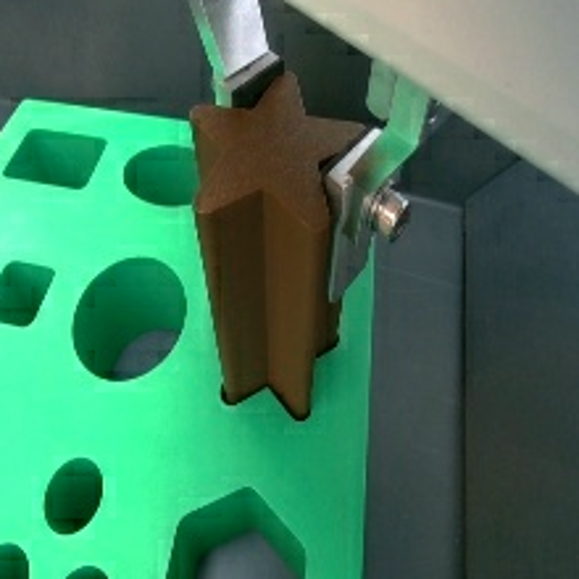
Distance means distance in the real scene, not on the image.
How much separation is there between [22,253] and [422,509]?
22.3 cm

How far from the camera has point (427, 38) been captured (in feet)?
0.241

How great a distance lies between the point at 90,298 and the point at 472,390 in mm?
201

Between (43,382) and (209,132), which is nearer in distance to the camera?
(209,132)

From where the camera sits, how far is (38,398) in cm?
16.8

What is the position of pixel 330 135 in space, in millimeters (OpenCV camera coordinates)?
(13, -36, 129)

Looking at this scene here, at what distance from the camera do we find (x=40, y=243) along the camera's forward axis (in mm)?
207

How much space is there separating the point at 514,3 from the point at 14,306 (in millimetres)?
232

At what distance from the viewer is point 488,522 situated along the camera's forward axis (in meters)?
0.185

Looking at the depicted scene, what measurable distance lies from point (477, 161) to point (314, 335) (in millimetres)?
205

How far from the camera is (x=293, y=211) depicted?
11.0 centimetres

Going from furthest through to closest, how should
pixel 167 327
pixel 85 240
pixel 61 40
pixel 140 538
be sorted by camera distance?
1. pixel 61 40
2. pixel 167 327
3. pixel 85 240
4. pixel 140 538

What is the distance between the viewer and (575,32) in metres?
0.063

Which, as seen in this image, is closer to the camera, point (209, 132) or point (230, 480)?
point (209, 132)

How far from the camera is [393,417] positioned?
22.4 centimetres

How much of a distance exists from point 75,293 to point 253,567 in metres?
0.128

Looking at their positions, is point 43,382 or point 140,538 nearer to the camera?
point 140,538

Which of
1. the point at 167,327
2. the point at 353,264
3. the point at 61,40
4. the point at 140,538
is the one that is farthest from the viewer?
the point at 61,40

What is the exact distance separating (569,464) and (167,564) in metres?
0.164

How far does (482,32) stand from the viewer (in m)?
0.068

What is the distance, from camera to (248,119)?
0.437 feet

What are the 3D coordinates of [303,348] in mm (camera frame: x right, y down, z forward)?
(5, 15, 139)

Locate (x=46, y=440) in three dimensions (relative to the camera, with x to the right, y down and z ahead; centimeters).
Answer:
(-9.8, 4.6, 16.0)
